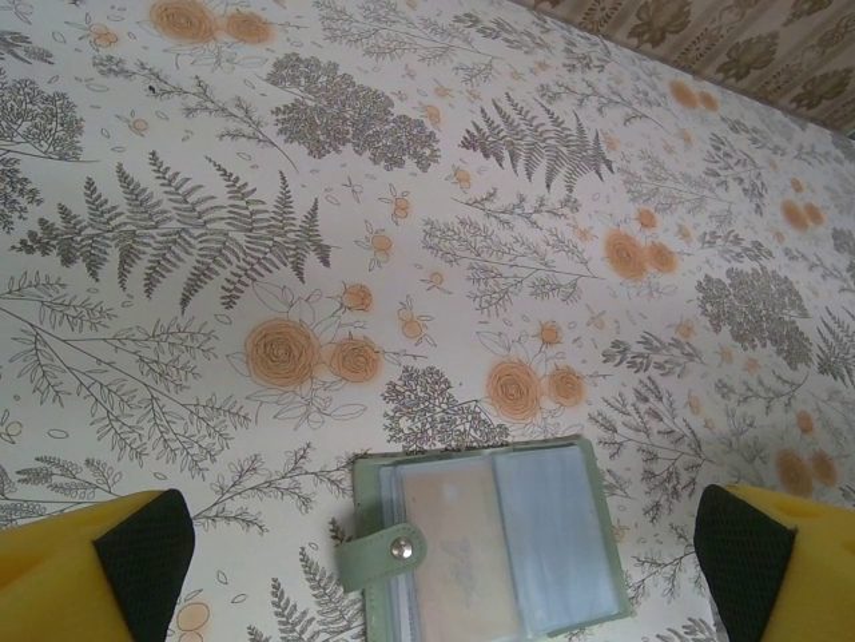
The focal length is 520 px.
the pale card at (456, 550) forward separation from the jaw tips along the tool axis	12.5 centimetres
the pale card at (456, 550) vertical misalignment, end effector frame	15.6 centimetres down
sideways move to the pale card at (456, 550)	1.1 centimetres right
